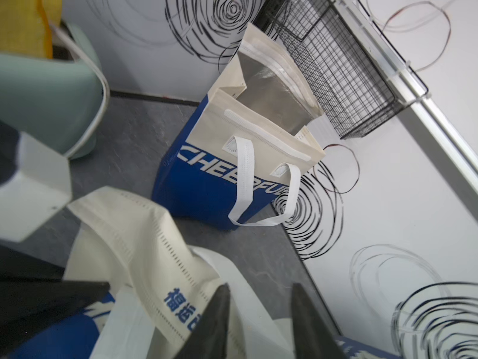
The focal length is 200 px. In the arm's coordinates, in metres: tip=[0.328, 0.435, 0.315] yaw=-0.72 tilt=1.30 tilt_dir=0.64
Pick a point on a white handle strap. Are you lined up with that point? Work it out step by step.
White handle strap: pixel (245, 148)
Where the gripper would land if it went straight down: (126, 351)
Gap right in the image ~ 0.015 m
Gap up in the image ~ 0.170 m
Image right, in the arm's axes = (cos(yaw), sin(yaw)) = (cos(-0.72), sin(-0.72)) = (0.752, -0.659)
Image up, in the arm's axes = (-sin(yaw), cos(yaw)) = (0.659, 0.752)
Move = gap right * image right + gap up * image up = 0.015 * (0.752, -0.659) + 0.170 * (0.659, 0.752) = (0.123, 0.118) m
New position = tip + move = (0.328, 0.435) + (0.123, 0.118) = (0.451, 0.553) m
Distance to move = sqrt(0.123**2 + 0.118**2) = 0.170 m
Lined up (within 0.02 m)? 0.170 >= 0.02, so no
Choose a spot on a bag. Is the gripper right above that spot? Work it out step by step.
Bag: pixel (197, 186)
Where the gripper would land if it went straight down: (126, 351)
Gap right in the image ~ -0.002 m
Gap up in the image ~ 0.180 m
Image right, in the arm's axes = (cos(yaw), sin(yaw)) = (cos(-0.72), sin(-0.72)) = (0.752, -0.659)
Image up, in the arm's axes = (-sin(yaw), cos(yaw)) = (0.659, 0.752)
Move = gap right * image right + gap up * image up = -0.002 * (0.752, -0.659) + 0.180 * (0.659, 0.752) = (0.117, 0.137) m
New position = tip + move = (0.328, 0.435) + (0.117, 0.137) = (0.445, 0.572) m
Distance to move = sqrt(0.117**2 + 0.137**2) = 0.180 m
Lined up (within 0.02 m)? 0.180 >= 0.02, so no
